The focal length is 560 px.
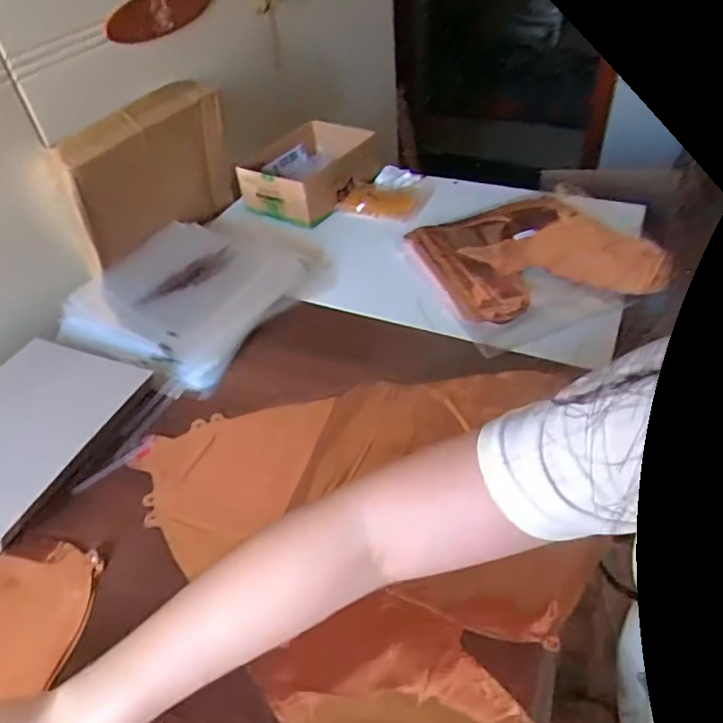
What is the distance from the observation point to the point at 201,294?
0.700 meters

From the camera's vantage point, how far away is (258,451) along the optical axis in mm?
541

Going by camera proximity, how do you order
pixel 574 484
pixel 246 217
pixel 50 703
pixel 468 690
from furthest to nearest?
1. pixel 246 217
2. pixel 468 690
3. pixel 50 703
4. pixel 574 484

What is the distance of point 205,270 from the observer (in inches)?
29.08

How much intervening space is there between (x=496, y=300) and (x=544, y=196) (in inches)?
11.87

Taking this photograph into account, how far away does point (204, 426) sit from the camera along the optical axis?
0.564 metres

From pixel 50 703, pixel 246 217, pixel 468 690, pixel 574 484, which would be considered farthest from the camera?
pixel 246 217

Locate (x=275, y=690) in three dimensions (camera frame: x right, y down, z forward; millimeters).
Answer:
(-59, 226, 386)

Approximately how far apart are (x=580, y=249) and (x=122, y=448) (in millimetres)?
632

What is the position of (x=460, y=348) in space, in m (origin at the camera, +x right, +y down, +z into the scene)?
(0.110, -0.014, 0.624)

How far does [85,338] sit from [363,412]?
1.087ft

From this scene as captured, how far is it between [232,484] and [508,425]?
295 millimetres

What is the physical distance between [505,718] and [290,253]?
0.574 m

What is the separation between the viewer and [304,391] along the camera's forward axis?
23.32 inches

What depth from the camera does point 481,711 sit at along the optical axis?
14.40 inches

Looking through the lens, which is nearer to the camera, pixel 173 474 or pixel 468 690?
pixel 468 690

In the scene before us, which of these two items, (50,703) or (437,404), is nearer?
(50,703)

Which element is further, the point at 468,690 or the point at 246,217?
the point at 246,217

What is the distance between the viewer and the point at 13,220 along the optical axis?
2.093 feet

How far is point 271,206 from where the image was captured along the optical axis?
2.830 feet

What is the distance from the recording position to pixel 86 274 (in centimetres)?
70.9

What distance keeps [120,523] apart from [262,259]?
1.279 feet

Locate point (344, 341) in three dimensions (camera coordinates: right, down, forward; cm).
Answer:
(-1.8, -2.2, 62.5)
